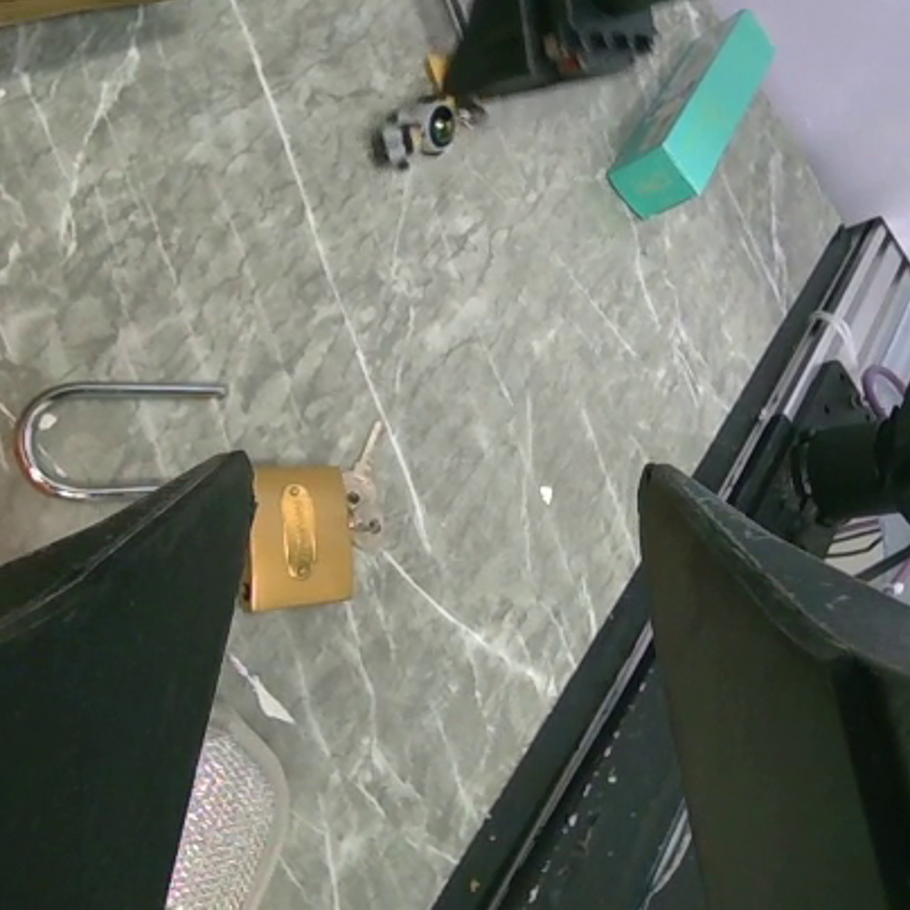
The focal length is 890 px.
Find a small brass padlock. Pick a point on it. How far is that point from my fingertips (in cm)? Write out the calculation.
Where the fingertips would meet: at (443, 480), depth ≈ 14.9 cm
Small brass padlock: at (298, 555), depth ≈ 35.3 cm
Forward = object depth − fingertip depth = 35.3 − 14.9 = 20.4 cm
Right of the fingertips ≈ -6.6 cm
Down from the fingertips ≈ 5.5 cm
Distance = √(forward² + right² + down²) = √(20.4² + (-6.6)² + 5.5²) = 22.1 cm
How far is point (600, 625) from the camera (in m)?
0.466
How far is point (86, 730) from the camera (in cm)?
8.8
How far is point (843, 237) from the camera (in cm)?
74.4
